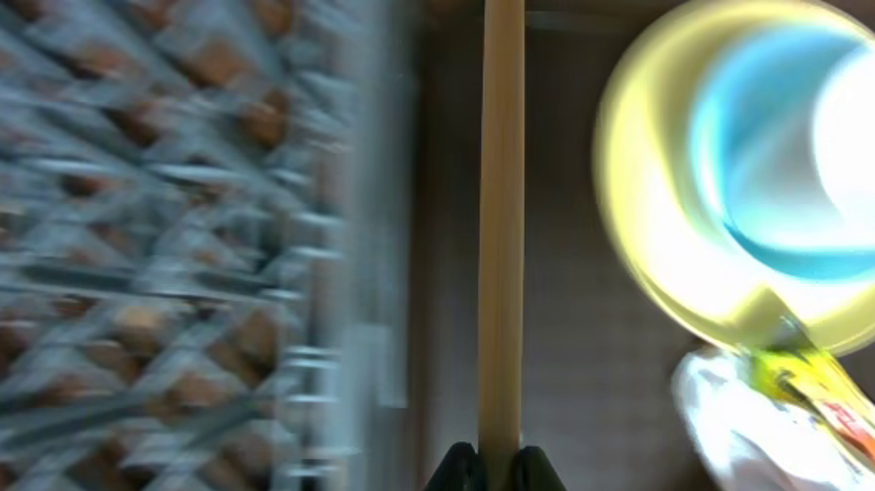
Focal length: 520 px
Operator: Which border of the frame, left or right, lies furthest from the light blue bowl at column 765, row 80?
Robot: left
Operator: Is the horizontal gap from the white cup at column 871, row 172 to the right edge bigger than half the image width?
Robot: no
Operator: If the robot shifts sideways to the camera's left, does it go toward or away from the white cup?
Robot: away from
